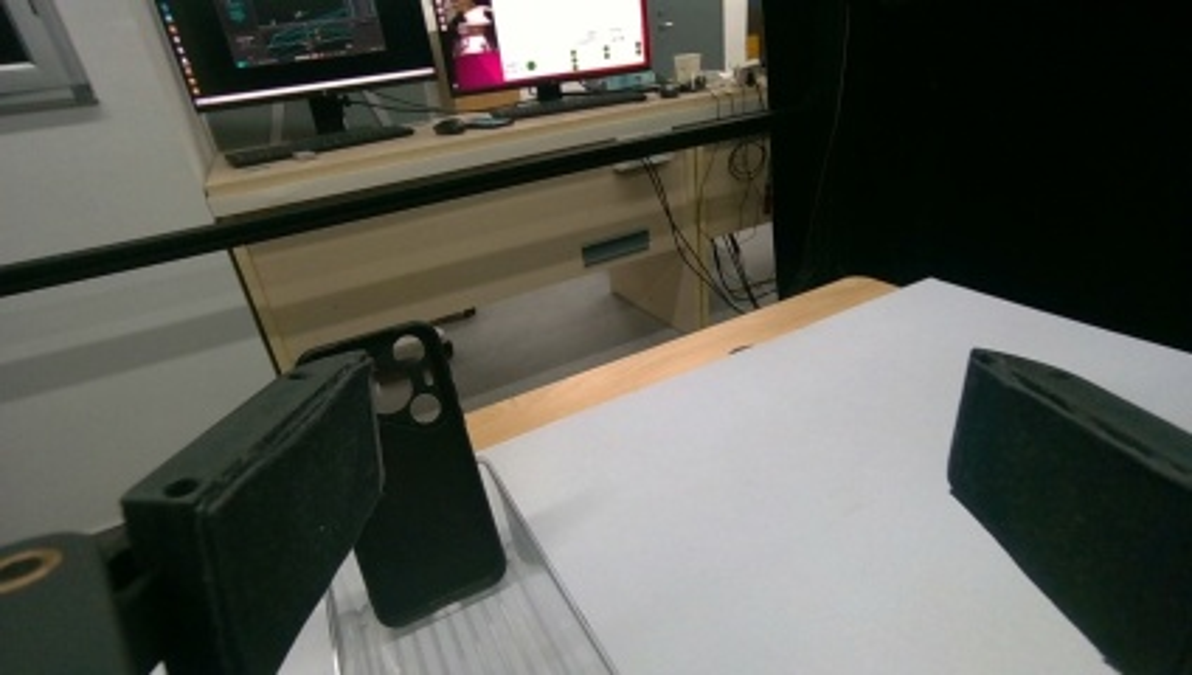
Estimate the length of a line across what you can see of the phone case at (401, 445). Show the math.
Actual size ≈ 16.4 cm
Edges: (368, 335), (448, 602)
Apparent size = √((448 − 368)² + (602 − 335)²) = 279 px
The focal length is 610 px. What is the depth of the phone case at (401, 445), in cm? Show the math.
Depth = focal length × actual size / apparent size = 610 × 16.4 / 279 = 35.9 cm
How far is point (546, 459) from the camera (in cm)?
48.2
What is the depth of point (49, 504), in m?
1.265
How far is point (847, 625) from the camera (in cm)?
32.3
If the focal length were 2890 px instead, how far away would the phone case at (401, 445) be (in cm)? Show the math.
Depth = focal length × actual size / apparent size = 2890 × 16.4 / 279 = 169.9 cm
